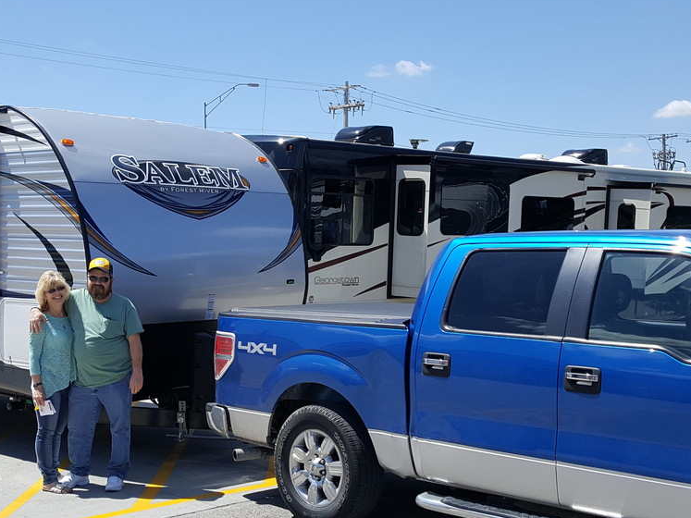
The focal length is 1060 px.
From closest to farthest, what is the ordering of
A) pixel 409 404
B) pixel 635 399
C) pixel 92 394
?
1. pixel 635 399
2. pixel 409 404
3. pixel 92 394

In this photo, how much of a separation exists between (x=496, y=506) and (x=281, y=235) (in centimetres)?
494

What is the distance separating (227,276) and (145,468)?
6.27ft

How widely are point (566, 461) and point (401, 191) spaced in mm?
8797

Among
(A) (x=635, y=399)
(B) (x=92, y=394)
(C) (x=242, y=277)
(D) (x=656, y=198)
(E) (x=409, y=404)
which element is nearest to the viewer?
(A) (x=635, y=399)

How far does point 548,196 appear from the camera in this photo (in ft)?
55.1

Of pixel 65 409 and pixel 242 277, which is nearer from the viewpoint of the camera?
pixel 65 409

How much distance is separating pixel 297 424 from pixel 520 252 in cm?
195

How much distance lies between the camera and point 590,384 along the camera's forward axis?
17.8 feet

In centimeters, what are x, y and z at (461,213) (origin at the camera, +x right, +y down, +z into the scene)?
(162, -63, 1500)

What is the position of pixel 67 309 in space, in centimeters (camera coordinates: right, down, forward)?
(-213, 39, 805)

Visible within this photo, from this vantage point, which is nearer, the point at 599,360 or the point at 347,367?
the point at 599,360

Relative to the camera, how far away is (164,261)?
9.12m

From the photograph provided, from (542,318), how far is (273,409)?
89.0 inches

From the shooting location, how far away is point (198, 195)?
379 inches

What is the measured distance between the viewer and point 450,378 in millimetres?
6095

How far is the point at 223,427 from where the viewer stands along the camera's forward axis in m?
7.66

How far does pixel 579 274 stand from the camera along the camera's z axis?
575cm

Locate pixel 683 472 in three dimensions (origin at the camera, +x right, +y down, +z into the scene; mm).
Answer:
(1620, 1025, 5096)

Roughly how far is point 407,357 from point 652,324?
1.55 m

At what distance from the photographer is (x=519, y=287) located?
236 inches

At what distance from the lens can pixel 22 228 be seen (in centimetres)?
888

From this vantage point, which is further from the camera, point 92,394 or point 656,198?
point 656,198
